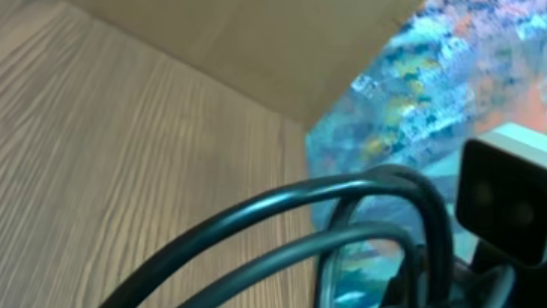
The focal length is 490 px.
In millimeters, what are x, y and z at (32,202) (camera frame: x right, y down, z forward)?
(-219, 45, 475)

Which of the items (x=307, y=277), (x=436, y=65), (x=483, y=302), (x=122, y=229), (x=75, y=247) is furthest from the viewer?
(x=436, y=65)

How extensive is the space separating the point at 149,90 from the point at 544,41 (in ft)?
2.02

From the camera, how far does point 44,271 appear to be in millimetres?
436

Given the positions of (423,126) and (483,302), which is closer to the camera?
(483,302)

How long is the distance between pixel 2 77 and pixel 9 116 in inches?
2.28

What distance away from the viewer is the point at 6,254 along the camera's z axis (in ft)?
1.41

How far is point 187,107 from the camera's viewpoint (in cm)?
70.5

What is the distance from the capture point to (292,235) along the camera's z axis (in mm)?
643

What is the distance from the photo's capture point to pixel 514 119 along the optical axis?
86.0 centimetres

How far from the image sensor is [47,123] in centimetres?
55.0

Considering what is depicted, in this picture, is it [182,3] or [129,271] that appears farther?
[182,3]

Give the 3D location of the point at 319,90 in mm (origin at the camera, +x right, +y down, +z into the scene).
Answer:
(77, -102, 804)

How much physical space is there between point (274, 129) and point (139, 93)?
217 mm

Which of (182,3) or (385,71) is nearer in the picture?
(182,3)

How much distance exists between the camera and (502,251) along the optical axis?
17.5 cm

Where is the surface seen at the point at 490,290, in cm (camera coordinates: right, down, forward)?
(7.9, 5.0, 16.7)

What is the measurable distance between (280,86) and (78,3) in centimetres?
30.2

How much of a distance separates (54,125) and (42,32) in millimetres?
157

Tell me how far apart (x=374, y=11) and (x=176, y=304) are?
0.49m

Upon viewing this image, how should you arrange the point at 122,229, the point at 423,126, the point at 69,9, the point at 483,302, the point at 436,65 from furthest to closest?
the point at 423,126 > the point at 436,65 > the point at 69,9 > the point at 122,229 > the point at 483,302

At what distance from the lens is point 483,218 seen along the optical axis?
179 millimetres

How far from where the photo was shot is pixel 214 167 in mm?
646
